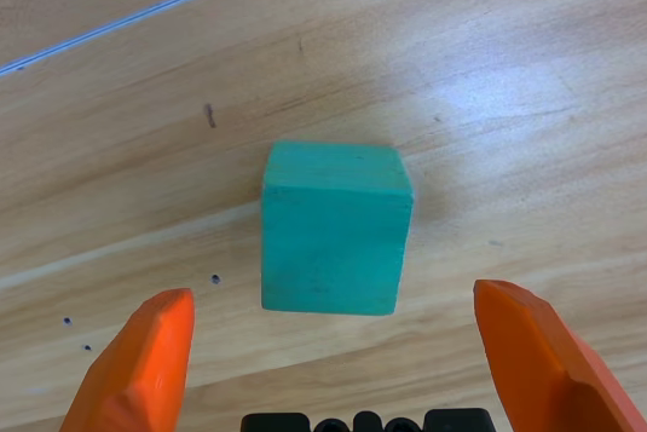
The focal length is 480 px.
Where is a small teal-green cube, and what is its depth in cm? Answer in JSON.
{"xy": [338, 200], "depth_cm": 12.5}
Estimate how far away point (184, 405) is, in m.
0.230
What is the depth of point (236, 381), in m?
0.220
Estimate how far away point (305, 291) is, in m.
0.140
